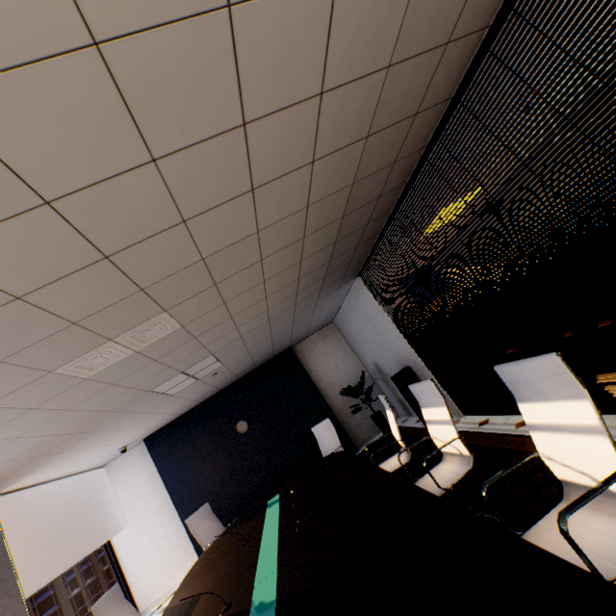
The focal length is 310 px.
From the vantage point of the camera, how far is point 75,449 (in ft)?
15.5

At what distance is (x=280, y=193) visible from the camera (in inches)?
91.4

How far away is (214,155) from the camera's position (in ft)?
5.53

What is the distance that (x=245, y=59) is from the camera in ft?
4.46

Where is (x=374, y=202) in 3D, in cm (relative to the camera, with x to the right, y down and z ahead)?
(75, -118, 346)

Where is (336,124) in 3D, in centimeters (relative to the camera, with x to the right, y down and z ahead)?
(19, -121, 204)

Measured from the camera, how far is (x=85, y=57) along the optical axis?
1050mm

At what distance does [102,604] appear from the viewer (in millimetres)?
3189

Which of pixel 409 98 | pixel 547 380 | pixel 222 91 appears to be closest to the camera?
pixel 222 91

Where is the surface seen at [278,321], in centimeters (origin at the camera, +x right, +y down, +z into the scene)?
(-51, 24, 533)

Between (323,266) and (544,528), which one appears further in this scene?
(323,266)

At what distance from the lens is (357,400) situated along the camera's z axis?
7.93 m

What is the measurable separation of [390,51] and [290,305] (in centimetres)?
352

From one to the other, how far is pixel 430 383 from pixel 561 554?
151cm

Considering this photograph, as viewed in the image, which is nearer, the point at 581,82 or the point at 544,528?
the point at 544,528

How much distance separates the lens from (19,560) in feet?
158

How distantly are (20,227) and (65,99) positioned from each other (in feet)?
2.14

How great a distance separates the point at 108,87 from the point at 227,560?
13.5 ft

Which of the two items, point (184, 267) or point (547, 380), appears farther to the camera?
point (184, 267)

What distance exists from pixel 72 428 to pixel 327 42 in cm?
484

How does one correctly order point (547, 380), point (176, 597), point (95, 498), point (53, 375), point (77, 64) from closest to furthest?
1. point (77, 64)
2. point (547, 380)
3. point (53, 375)
4. point (176, 597)
5. point (95, 498)

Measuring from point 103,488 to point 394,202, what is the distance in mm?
8315

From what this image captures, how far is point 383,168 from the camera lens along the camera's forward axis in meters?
2.92
